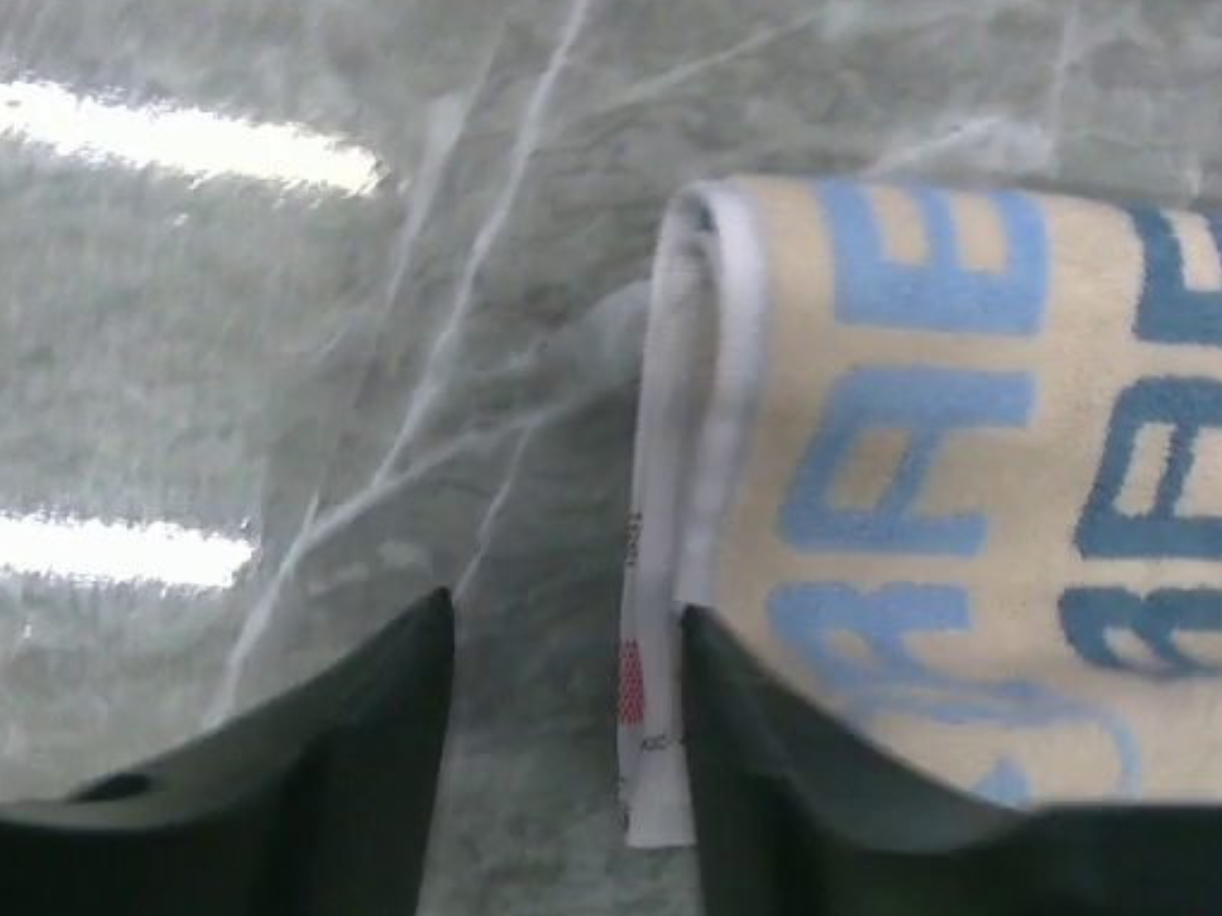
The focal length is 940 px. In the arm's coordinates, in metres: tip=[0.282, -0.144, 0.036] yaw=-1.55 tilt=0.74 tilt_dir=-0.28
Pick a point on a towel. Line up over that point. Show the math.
Towel: pixel (1036, 479)
Spot straight below the gripper: (535, 582)
Gap right in the image ≈ 0.085 m
Gap up in the image ≈ 0.020 m
Image right, in the arm's axes = (cos(yaw), sin(yaw)) = (cos(-1.55), sin(-1.55)) = (0.021, -1.000)
Image up, in the arm's axes = (-sin(yaw), cos(yaw)) = (1.000, 0.021)
Move = gap right × image right + gap up × image up = 0.085 × (0.021, -1.000) + 0.020 × (1.000, 0.021) = (0.022, -0.085) m
Target = tip + move = (0.282, -0.144) + (0.022, -0.085) = (0.304, -0.229) m
Distance to move = √(0.022² + (-0.085)²) = 0.088 m
Lined up before moving (within 0.02 m)? 0.088 ≥ 0.02, so no
